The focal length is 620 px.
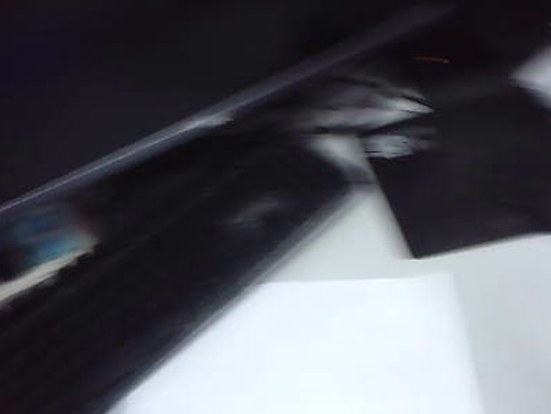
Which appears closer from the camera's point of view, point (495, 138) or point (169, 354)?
point (169, 354)

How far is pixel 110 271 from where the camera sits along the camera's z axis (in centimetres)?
59.3

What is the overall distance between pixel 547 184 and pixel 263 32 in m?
0.339

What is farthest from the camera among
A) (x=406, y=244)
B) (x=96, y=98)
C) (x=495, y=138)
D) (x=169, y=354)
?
(x=495, y=138)

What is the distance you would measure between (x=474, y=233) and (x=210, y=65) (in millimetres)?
315

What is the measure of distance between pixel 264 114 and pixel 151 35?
0.319 metres

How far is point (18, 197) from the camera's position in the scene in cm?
51.6

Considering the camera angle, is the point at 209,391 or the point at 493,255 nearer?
the point at 209,391

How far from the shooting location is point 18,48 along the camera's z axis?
1.443 feet

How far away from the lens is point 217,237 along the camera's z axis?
614 millimetres

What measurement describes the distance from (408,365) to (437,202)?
0.198 m

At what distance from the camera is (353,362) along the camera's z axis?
552mm

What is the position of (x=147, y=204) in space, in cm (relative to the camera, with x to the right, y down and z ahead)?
(-13.2, -0.3, 64.6)

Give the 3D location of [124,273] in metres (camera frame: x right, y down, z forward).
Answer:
(-0.142, 0.062, 0.591)

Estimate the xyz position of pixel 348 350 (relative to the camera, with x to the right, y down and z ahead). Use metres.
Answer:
(0.065, 0.128, 0.560)

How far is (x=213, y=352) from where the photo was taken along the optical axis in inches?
22.46

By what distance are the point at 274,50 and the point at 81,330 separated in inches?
11.99

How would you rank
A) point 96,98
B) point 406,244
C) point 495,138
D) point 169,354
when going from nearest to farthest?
point 96,98 → point 169,354 → point 406,244 → point 495,138

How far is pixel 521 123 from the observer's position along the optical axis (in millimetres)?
731

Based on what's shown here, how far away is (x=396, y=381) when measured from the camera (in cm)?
53.5

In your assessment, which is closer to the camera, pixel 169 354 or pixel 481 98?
pixel 169 354

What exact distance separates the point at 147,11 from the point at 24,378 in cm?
31.7

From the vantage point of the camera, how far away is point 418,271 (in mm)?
612
